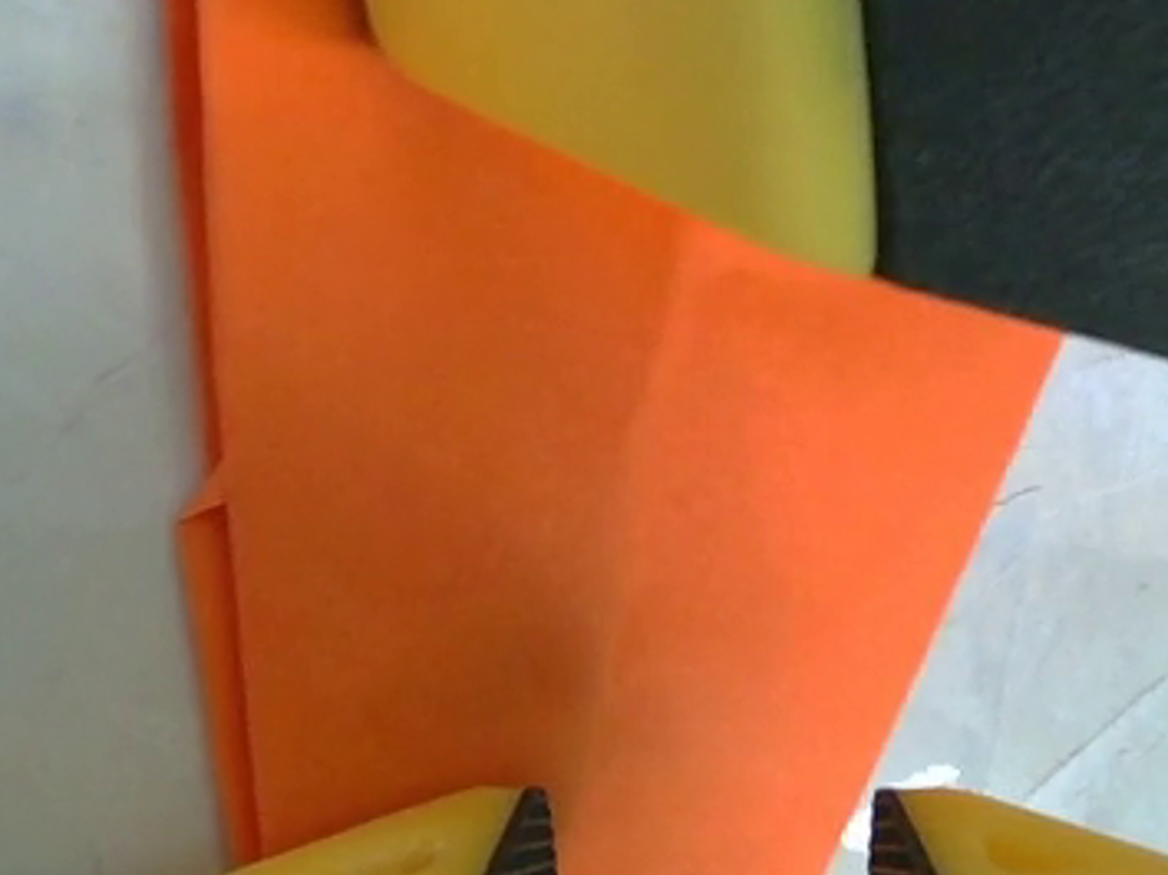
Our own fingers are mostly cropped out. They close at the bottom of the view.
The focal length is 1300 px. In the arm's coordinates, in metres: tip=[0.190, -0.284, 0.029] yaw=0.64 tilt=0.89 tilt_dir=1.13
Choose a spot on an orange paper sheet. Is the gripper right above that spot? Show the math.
Orange paper sheet: pixel (595, 506)
Spot straight below the gripper: (581, 802)
Gap right in the picture ≈ 0.001 m
Gap up in the picture ≈ 0.023 m
Picture right, in the arm's axes = (cos(yaw), sin(yaw)) = (cos(0.64), sin(0.64)) = (0.802, 0.597)
Picture up, in the arm's axes = (-sin(yaw), cos(yaw)) = (-0.597, 0.802)
Move = gap right × picture right + gap up × picture up = 0.001 × (0.802, 0.597) + 0.023 × (-0.597, 0.802) = (-0.013, 0.019) m
Goal = tip + move = (0.190, -0.284) + (-0.013, 0.019) = (0.177, -0.265) m
Length of the move = √((-0.013)² + 0.019²) = 0.023 m
Lined up (within 0.02 m)? 0.023 ≥ 0.02, so no
